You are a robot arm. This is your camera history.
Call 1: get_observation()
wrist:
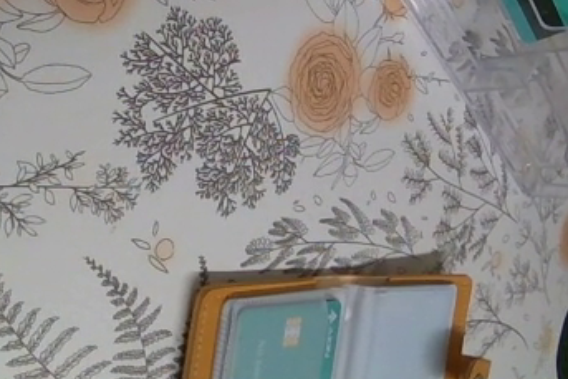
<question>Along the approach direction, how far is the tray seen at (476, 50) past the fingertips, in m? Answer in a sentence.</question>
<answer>The remaining forward travel before the fingers are even with the tray seen at (476, 50) is 0.229 m.</answer>
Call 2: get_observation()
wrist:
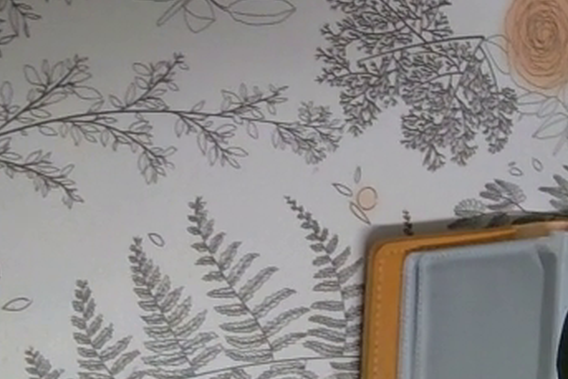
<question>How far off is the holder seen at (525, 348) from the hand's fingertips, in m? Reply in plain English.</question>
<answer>Distance from the fingertips to the holder seen at (525, 348): 0.166 m.</answer>
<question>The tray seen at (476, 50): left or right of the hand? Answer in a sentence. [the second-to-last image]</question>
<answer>For alignment with the tray seen at (476, 50), the direction of travel is right.</answer>
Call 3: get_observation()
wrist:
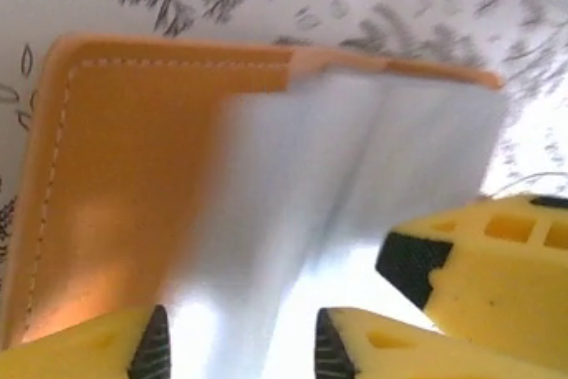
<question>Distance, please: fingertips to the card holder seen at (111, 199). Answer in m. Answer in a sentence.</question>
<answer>From the end effector fingertips to the card holder seen at (111, 199) it is 0.042 m.</answer>
